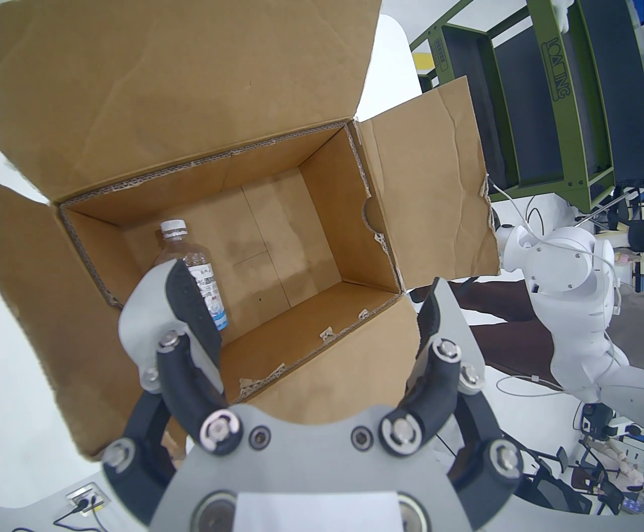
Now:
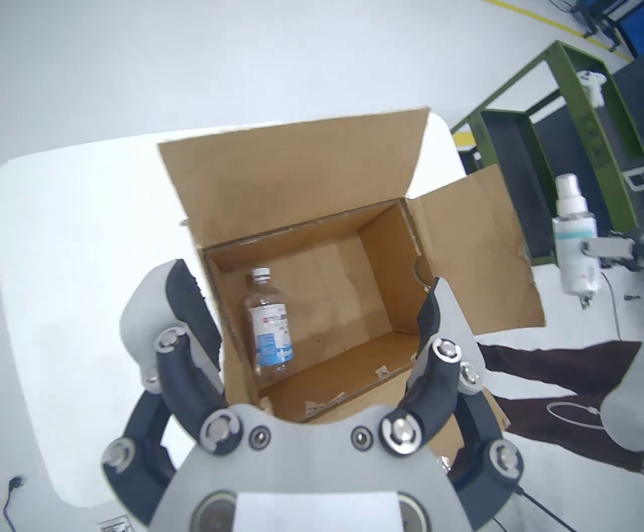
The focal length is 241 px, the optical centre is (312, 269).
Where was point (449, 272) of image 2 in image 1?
[403, 216]
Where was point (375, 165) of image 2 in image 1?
[308, 64]
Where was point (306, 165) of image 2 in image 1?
[192, 55]
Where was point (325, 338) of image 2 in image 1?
[266, 296]
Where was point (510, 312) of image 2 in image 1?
[464, 260]
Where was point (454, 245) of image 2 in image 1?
[410, 183]
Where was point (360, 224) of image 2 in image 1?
[301, 158]
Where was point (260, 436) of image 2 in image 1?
on the gripper
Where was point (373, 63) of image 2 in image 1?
out of view
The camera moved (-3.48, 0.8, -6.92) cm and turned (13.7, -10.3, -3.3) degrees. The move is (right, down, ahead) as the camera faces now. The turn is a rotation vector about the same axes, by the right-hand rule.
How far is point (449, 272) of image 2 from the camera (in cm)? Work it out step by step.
Same point in image 1: (403, 216)
Lens distortion: small
With the camera's turn undone = (403, 216) rotated by (-13.7, 10.3, 3.3) degrees = (456, 279)
Disparity in x = 456 - 449 = 7 px, too small to triangulate
Depth: about 35.5 cm
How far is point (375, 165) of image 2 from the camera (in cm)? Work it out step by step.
Same point in image 1: (308, 64)
Lens distortion: too large to triangulate
Depth: about 29.9 cm
